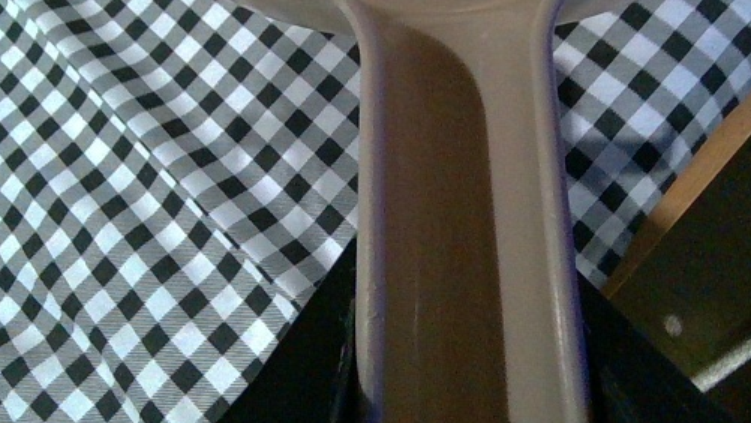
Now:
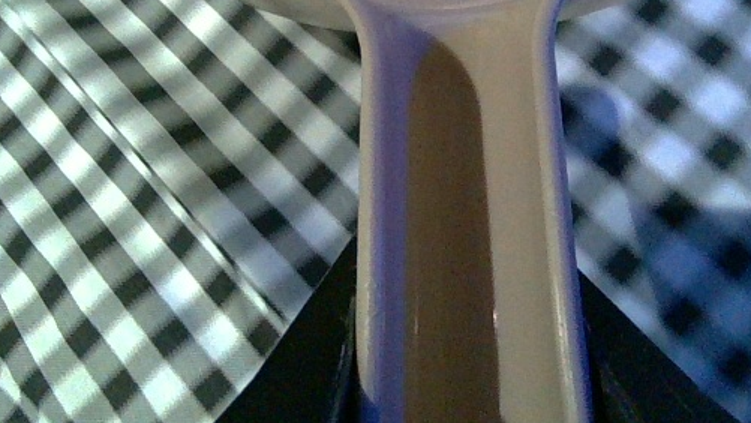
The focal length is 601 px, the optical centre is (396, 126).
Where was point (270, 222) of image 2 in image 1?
[232, 186]
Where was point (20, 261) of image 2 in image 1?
[59, 222]
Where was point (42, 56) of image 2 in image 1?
[72, 76]
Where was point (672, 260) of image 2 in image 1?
hidden
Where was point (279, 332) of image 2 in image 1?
[239, 262]
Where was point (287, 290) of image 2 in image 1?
[242, 230]
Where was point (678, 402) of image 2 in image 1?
on the gripper
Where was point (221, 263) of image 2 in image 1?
[199, 217]
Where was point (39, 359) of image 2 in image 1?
[74, 287]
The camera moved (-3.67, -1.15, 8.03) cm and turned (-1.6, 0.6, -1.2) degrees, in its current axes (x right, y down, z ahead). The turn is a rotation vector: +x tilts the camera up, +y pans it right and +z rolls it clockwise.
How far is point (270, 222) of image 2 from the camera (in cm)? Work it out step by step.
Match in image 1: (232, 186)
Lens distortion: small
Corrected for the turn = (232, 186) rotated by (1.6, -0.6, 1.2) degrees = (225, 166)
Disparity in y = 166 − 222 = -56 px
Pixels from centre = 166 − 126 = 40 px
Depth = (focal length × move down − pixels from centre × move ahead) / disparity = (601 × (-1.15) − 40 × 8.03) / (-56) = (-691.15 − 321.2) / (-56) = -1012.35 / (-56) = 18.1 cm
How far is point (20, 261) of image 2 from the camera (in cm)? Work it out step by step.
Match in image 1: (59, 222)
Lens distortion: small
Corrected for the turn = (59, 222) rotated by (1.6, -0.6, 1.2) degrees = (50, 198)
Disparity in y = 198 − 261 = -63 px
Pixels from centre = 198 − 126 = 72 px
Depth = (focal length × move down − pixels from centre × move ahead) / disparity = (601 × (-1.15) − 72 × 8.03) / (-63) = (-691.15 − 578.16) / (-63) = -1269.31 / (-63) = 20.1 cm
